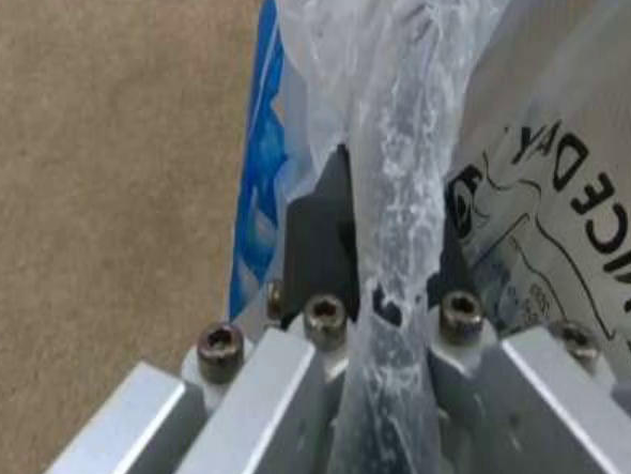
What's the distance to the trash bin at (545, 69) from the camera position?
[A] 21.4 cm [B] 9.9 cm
[A]

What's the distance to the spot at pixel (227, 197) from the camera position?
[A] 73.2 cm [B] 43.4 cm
[B]

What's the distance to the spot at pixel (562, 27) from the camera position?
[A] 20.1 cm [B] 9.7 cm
[A]

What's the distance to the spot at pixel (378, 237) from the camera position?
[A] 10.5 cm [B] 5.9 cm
[A]

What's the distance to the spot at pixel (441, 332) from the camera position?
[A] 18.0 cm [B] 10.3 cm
[B]

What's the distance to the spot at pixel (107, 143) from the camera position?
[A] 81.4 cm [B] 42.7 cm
[B]

